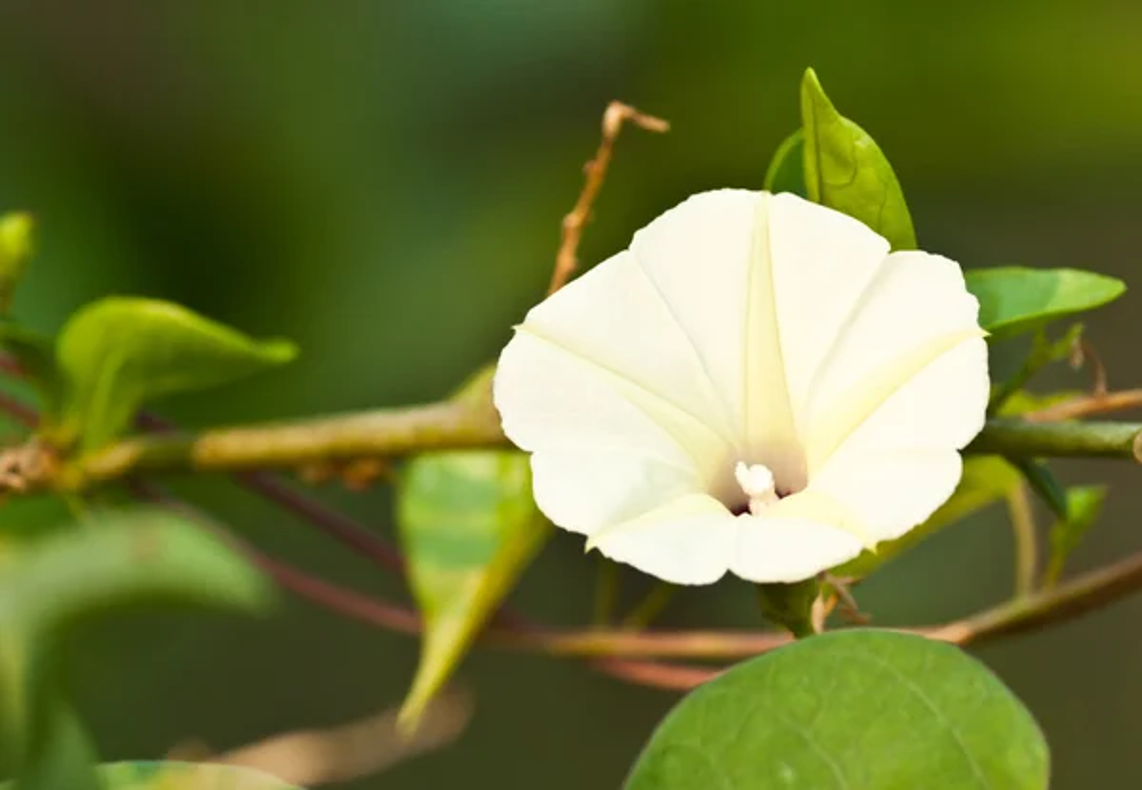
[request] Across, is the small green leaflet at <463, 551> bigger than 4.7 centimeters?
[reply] No.
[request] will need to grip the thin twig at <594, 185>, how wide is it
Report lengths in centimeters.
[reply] 0.2
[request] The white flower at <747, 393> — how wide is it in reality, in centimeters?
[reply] 5.3
